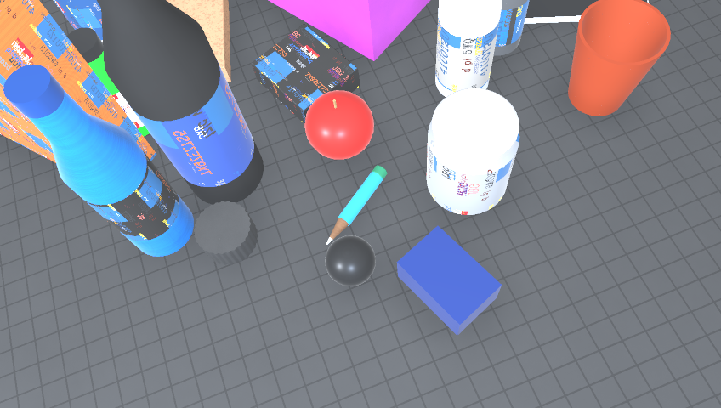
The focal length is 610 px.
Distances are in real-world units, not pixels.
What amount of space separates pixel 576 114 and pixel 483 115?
162mm

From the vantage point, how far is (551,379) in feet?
1.65

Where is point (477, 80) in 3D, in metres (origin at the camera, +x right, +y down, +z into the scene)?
(0.114, -0.121, 0.598)

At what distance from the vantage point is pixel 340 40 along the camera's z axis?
0.67m

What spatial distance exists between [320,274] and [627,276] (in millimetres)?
271

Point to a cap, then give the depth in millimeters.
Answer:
(225,233), 554 millimeters

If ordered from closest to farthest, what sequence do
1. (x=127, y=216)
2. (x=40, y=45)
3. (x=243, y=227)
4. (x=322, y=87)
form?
(x=40, y=45) < (x=127, y=216) < (x=243, y=227) < (x=322, y=87)

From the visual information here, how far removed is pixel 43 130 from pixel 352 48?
1.147 feet

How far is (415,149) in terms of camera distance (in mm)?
608

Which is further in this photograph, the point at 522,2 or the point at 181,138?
the point at 522,2

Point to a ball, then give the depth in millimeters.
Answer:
[350, 261], 517 millimeters

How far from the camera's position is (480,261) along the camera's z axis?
0.55 m

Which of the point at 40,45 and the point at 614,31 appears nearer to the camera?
the point at 40,45

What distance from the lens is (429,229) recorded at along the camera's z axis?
1.870ft

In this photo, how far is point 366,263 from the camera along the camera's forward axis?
522 millimetres

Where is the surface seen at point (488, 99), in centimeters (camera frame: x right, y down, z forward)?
(10.5, -8.5, 50.2)

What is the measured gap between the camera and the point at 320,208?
589 millimetres

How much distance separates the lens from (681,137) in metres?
0.59

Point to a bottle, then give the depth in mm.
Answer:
(103, 165), 446 mm

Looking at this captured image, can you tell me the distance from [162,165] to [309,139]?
0.16 metres

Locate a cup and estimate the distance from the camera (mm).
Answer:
(615,41), 587 mm
